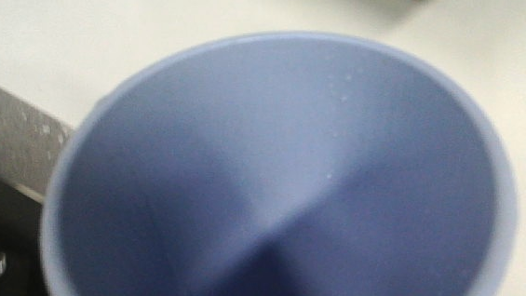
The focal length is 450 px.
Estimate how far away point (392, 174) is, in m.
0.114
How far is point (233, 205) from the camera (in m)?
0.133
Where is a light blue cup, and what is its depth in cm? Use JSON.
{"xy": [278, 224], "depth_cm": 14.4}
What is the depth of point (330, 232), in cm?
13.9
